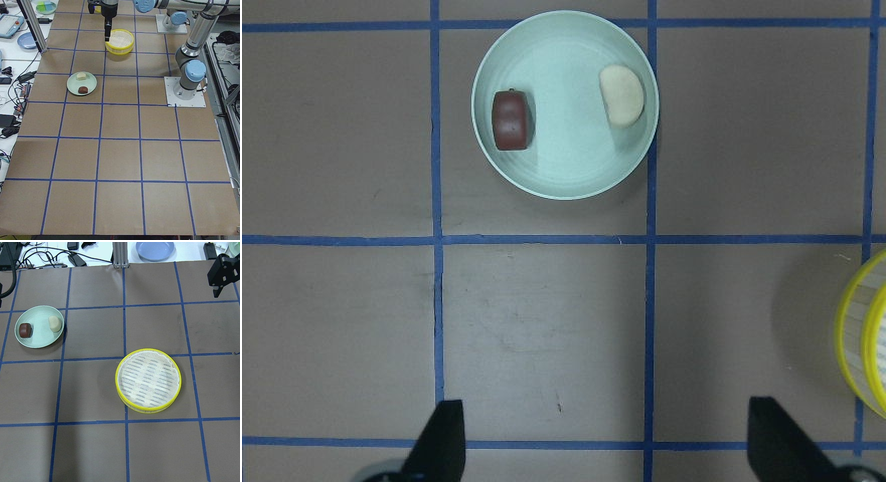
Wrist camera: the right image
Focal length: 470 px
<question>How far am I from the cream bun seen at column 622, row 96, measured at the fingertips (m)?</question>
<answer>About 0.381 m</answer>
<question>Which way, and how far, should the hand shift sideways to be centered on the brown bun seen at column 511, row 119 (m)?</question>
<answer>Left: 0.070 m</answer>
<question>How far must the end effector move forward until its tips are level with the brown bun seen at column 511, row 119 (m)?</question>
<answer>About 0.337 m</answer>
